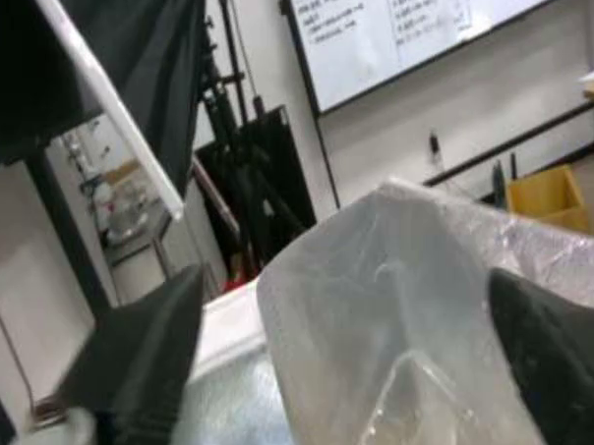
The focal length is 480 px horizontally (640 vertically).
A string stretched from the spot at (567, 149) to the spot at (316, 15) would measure 172 centimetres.
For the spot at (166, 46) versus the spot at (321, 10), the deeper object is the spot at (321, 10).
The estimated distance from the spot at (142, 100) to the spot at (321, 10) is 136 centimetres.
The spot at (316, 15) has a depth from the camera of 227 centimetres.
